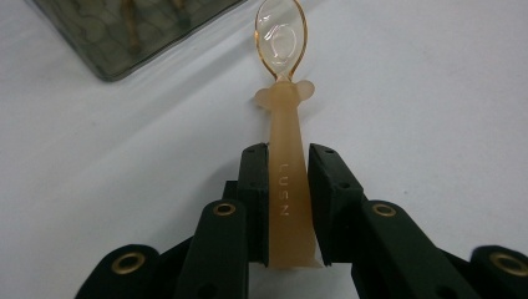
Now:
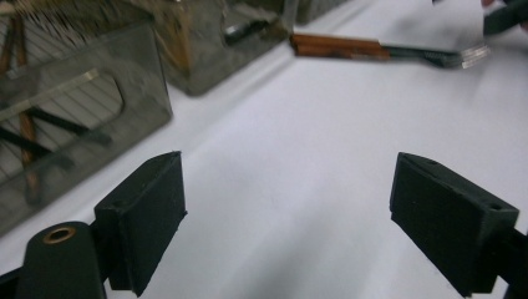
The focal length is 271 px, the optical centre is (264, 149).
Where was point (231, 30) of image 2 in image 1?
out of view
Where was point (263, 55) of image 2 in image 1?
out of view
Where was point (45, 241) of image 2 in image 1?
on the gripper
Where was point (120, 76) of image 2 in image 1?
moved
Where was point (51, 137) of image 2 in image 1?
out of view
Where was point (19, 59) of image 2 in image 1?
out of view
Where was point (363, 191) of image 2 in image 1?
out of view
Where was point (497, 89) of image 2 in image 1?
out of view
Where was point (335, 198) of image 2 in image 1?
[501, 54]
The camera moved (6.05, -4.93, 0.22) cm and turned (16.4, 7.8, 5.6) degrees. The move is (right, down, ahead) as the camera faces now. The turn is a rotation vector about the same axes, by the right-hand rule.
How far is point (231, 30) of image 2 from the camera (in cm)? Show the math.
Same point in image 1: out of view, so can't triangulate
Depth by eye ≈ 21.5 cm
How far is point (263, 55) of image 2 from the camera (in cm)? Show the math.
Same point in image 1: out of view, so can't triangulate
Depth by eye ≈ 27.1 cm
